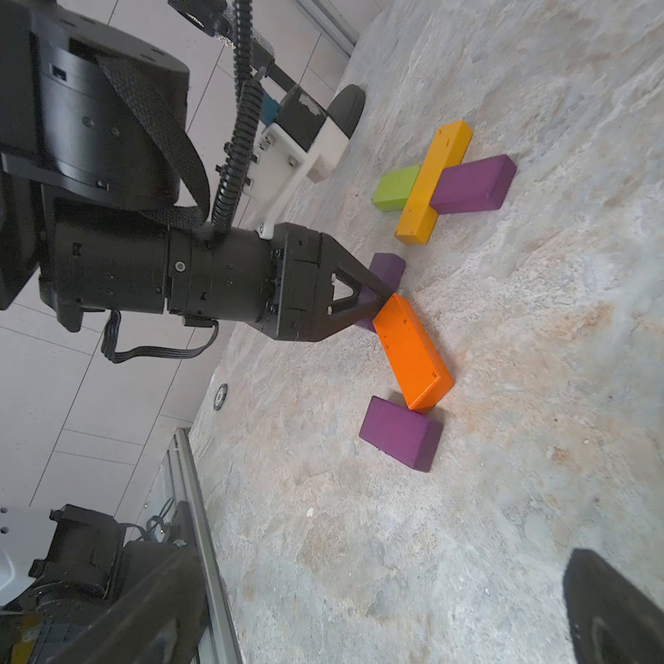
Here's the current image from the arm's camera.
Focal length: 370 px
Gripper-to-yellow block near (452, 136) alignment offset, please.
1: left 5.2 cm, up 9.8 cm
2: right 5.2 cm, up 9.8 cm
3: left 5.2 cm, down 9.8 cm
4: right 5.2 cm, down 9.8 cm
2

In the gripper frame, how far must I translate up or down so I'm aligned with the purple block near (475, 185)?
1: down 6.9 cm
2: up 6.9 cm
2

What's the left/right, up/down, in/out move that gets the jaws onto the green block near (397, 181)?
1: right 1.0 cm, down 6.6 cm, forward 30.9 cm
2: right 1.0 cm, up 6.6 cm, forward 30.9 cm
2

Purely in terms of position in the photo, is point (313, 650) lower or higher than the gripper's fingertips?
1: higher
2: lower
2

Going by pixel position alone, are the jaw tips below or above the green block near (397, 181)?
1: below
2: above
1

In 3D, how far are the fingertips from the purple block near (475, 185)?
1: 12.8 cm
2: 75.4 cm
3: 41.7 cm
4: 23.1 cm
4

